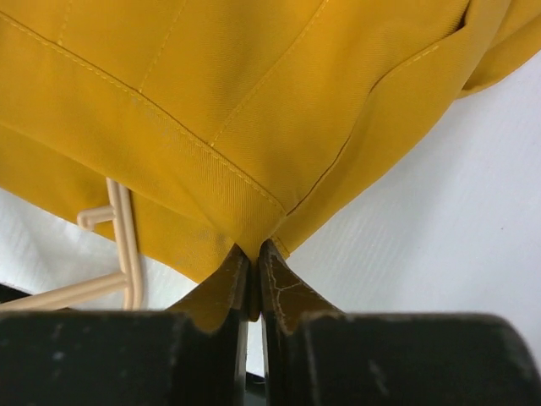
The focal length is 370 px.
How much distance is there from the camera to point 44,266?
0.576ft

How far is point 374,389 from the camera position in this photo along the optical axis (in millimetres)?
30

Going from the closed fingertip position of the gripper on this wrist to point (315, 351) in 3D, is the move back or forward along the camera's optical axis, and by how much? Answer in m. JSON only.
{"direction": "back", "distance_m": 0.116}

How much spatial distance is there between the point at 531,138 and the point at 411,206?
73 millimetres

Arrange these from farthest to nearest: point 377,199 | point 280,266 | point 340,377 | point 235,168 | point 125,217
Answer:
point 377,199 > point 125,217 > point 235,168 > point 280,266 > point 340,377

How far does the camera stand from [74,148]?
0.499ft

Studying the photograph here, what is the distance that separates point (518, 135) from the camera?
0.195 metres

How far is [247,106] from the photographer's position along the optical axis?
14.7 centimetres

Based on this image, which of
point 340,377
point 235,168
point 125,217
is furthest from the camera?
point 125,217

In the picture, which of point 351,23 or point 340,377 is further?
point 351,23

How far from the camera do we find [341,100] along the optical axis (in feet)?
0.490

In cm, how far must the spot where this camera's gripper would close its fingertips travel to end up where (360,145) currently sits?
6.1

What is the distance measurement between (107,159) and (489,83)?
17.8cm

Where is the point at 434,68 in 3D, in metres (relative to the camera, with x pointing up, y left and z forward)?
(0.054, -0.065, 0.148)

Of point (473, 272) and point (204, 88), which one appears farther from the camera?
point (473, 272)

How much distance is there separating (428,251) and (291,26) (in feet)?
0.449

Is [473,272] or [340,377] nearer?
[340,377]

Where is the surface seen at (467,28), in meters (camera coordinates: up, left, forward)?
(0.069, -0.077, 0.145)

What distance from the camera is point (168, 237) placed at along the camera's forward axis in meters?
0.173

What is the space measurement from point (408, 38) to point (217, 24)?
0.075m

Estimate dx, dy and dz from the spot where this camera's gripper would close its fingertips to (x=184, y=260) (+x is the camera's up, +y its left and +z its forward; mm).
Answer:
(-10, 35, 27)

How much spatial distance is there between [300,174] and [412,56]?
0.064 meters

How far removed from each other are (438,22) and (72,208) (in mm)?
175

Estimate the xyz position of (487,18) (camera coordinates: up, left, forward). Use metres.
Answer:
(0.074, -0.087, 0.149)

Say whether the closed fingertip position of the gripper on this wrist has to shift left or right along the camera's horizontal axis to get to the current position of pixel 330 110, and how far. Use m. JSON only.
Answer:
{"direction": "right", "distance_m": 0.031}

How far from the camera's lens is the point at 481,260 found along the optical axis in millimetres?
208

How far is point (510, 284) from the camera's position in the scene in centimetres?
21.4
